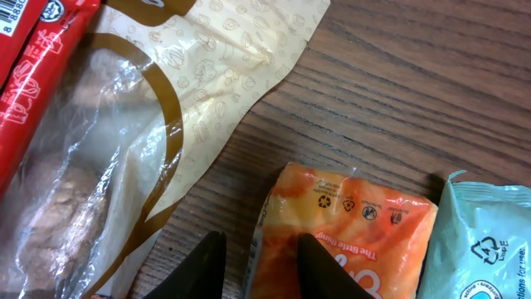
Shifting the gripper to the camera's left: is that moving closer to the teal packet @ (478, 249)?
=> no
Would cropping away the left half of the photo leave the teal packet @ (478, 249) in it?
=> yes
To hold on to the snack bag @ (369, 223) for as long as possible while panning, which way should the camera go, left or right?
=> right
